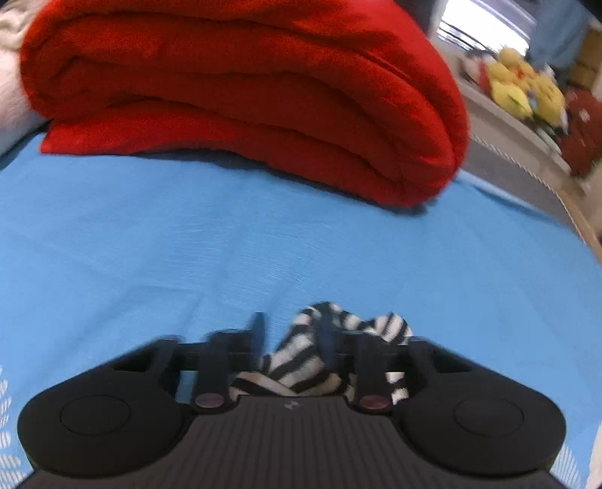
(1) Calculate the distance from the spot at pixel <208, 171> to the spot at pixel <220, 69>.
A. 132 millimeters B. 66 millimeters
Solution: A
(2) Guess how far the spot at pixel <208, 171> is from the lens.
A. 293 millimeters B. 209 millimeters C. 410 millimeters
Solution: A
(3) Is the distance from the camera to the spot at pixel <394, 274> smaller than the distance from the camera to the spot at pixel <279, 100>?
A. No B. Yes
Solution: A
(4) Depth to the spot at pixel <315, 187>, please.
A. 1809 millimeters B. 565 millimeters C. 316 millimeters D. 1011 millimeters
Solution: C
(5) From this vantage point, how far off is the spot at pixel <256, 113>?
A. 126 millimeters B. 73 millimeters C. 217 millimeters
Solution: C
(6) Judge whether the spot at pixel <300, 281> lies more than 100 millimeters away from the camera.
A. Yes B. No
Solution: A
